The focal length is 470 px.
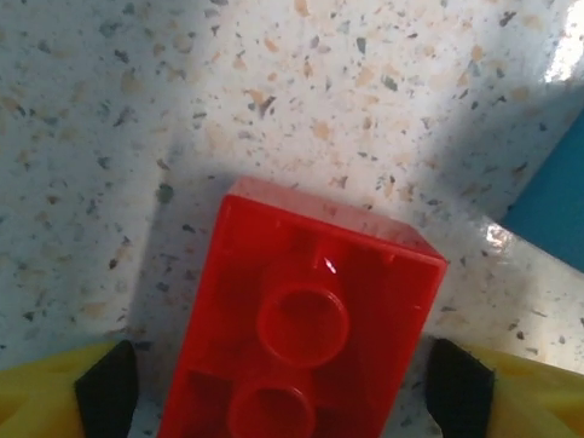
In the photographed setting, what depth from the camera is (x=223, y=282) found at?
2.77 inches

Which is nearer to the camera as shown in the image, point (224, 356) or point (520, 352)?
point (224, 356)

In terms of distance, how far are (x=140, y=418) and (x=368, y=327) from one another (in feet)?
0.183

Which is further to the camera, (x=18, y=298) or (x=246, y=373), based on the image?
(x=18, y=298)

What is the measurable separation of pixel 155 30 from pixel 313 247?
1.82 inches

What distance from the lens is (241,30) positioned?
3.11 inches

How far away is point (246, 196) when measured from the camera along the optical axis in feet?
0.224

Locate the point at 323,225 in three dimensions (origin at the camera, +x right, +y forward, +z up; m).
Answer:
(0.004, 0.067, -0.001)

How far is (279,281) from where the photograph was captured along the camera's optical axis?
64 mm

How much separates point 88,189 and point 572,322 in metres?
0.094

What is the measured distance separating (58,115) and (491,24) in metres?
0.077

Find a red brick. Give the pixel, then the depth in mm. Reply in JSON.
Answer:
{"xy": [296, 329], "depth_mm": 66}

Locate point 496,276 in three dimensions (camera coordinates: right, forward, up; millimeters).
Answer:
(38, 89, -11)

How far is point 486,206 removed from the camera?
8.6 centimetres

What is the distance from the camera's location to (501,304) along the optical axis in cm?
9.1

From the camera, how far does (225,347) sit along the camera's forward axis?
0.236 ft

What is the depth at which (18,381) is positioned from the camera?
72 millimetres
